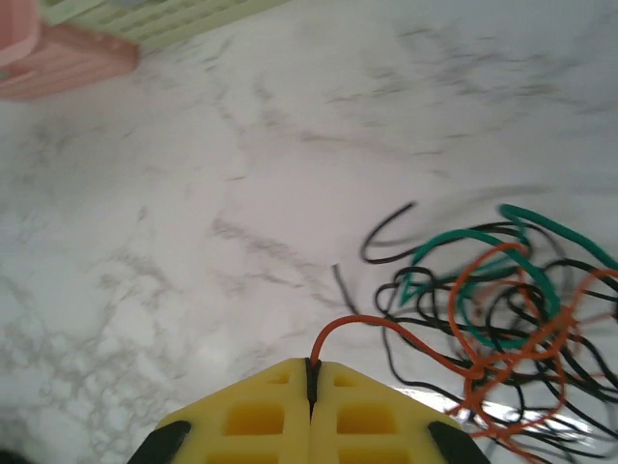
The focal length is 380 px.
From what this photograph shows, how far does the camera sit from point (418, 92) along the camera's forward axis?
212 millimetres

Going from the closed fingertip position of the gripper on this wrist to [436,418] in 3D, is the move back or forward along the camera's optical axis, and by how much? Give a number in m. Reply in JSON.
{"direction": "back", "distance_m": 0.028}

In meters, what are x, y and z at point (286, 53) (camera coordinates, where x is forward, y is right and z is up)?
(0.251, -0.015, 0.120)

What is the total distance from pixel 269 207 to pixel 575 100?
18.0 cm

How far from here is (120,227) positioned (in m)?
0.34

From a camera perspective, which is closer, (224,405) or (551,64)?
(224,405)

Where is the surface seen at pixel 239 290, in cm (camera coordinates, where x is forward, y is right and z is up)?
(27.9, -5.1, -4.1)

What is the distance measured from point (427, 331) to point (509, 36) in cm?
16.0

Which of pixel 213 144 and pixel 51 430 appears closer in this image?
pixel 213 144

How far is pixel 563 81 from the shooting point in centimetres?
18.0

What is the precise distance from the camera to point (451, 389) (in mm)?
210

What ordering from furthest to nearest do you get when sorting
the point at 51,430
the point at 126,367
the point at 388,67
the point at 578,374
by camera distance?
1. the point at 51,430
2. the point at 126,367
3. the point at 388,67
4. the point at 578,374

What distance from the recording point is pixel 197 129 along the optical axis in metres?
0.29

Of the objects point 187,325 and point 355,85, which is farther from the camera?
point 187,325

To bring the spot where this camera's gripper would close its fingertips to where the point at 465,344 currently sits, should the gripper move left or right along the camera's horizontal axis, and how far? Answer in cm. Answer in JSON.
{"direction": "right", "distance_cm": 8.2}

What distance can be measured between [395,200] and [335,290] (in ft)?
0.22

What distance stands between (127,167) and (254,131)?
0.14 m

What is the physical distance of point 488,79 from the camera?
195mm

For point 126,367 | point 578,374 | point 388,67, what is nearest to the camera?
point 578,374

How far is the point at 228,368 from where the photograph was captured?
28.7 centimetres

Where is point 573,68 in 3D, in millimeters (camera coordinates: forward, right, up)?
(177, 124, 78)

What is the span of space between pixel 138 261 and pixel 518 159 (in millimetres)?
296

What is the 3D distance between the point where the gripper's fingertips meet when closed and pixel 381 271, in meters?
0.14

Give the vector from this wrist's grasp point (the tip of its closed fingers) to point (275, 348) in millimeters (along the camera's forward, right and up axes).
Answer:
(173, -24, -44)

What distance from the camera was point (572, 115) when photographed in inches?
7.03

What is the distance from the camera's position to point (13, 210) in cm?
43.1

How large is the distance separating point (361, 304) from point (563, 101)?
14.8 centimetres
